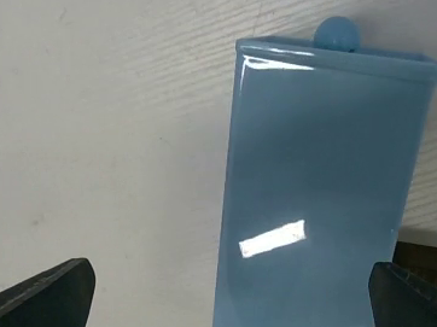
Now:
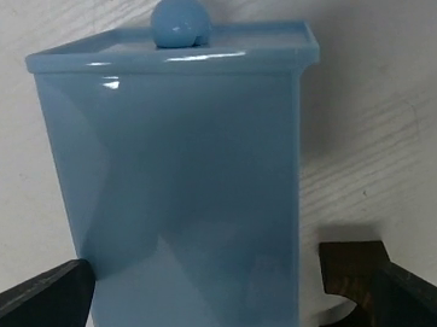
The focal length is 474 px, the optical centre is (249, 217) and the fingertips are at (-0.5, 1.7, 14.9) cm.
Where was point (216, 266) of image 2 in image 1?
[330, 237]
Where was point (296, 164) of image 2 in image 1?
[414, 163]
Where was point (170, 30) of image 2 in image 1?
[331, 40]
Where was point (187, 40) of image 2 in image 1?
[345, 49]
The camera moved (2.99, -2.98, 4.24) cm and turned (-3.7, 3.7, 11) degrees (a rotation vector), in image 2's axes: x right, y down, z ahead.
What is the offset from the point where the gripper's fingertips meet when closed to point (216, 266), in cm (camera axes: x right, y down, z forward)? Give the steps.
Match in image 1: (330, 237)
Lens distortion: small
With the camera's turn undone = (330, 237) rotated by (3.7, -3.7, -11) degrees = (298, 194)
Shift in x = 298 − 216 = 82 px
Pixels from centre = 298 − 249 = 49 px
Depth = (focal length × move right − pixels from centre × move ahead) / shift = (474 × 2.99 − 49 × 4.24) / 82 = (1417.26 − 207.76) / 82 = 1209.5 / 82 = 14.8 cm
Right of the camera = (x − centre x) × depth / focal length = (216 − 249) × 14.8 / 474 = -1.0 cm
Down from the camera = (y − centre y) × depth / focal length = (266 − 217) × 14.8 / 474 = 1.5 cm
From the fingertips = (right, down, depth) − fingertips = (-1.0, 1.5, 14.8) − (-0.5, 1.7, 14.9) = (-0.5, -0.2, -0.1) cm
Between the fingers? yes
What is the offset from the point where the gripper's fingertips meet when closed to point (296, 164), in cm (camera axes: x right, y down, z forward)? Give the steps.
Match in image 1: (414, 163)
Lens distortion: small
With the camera's turn undone = (414, 163) rotated by (3.7, -3.7, -11) degrees = (366, 106)
Shift in x = 366 − 296 = 70 px
Pixels from centre = 366 − 249 = 117 px
Depth = (focal length × move right − pixels from centre × move ahead) / shift = (474 × 2.99 − 117 × 4.24) / 70 = (1417.26 − 496.08) / 70 = 921.18 / 70 = 13.2 cm
Right of the camera = (x − centre x) × depth / focal length = (296 − 249) × 13.2 / 474 = 1.3 cm
Down from the camera = (y − centre y) × depth / focal length = (164 − 217) × 13.2 / 474 = -1.5 cm
From the fingertips = (right, down, depth) − fingertips = (1.3, -1.5, 13.2) − (-0.5, 1.7, 14.9) = (1.8, -3.2, -1.7) cm
Between the fingers? no
